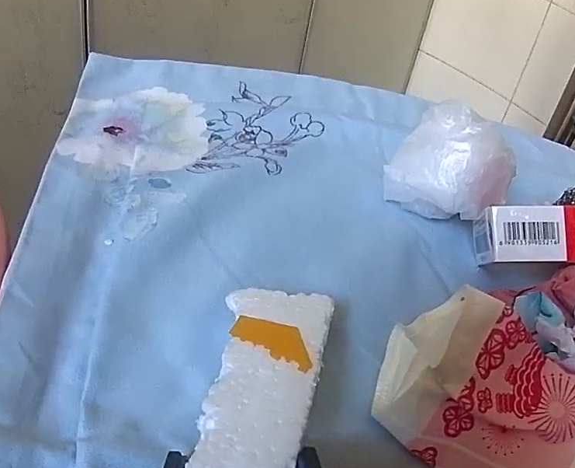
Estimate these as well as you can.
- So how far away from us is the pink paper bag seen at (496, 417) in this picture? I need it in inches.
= 5.0
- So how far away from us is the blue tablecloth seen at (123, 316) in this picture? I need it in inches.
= 6.1
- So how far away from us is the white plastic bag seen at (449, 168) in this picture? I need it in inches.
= 8.0
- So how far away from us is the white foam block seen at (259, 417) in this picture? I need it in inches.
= 4.6
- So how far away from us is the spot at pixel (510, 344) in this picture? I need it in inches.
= 5.2
